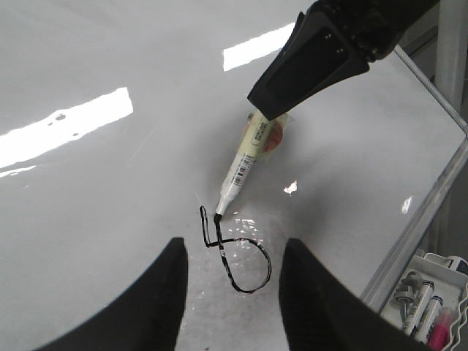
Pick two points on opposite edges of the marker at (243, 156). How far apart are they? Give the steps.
Real size ≈ 8.2 cm
Opposite edges: (215, 210), (264, 117)
Apparent size = sqrt((264 - 215)^2 + (210 - 117)^2) = 105 px
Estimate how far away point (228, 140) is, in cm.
31.9
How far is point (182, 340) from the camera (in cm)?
22.6
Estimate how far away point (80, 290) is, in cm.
21.0
